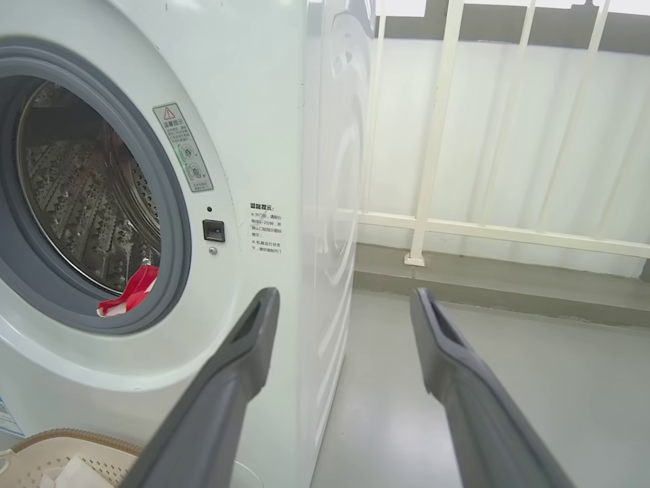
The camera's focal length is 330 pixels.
Prompt: Relative to the camera, is the white railing located at (x=510, y=230) nearer than the surface at (x=212, y=43)? True or false?
Response: False

Prompt: Distance of the garment located at (x=127, y=297) from the lens?
Response: 44.9 centimetres

Prompt: please estimate depth for the surface at (x=490, y=346)
Response: 94.7 centimetres

Prompt: In this picture, how far from the camera is the surface at (x=120, y=212)?
Response: 78.4 centimetres

Prompt: Need to know how much deeper the surface at (x=412, y=26) is than the surface at (x=463, y=387).
Response: 108.4 centimetres

Prompt: In three-dimensional space, how far apart are the garment located at (x=127, y=297) and the white railing located at (x=510, y=230)?
Response: 121.6 centimetres

Prompt: camera to the surface at (x=40, y=160) distance pls
Response: 61.6 centimetres

Prompt: Say whether the surface at (x=440, y=163) is located less than 70 centimetres from the camera that shot this. True or false?
Response: False

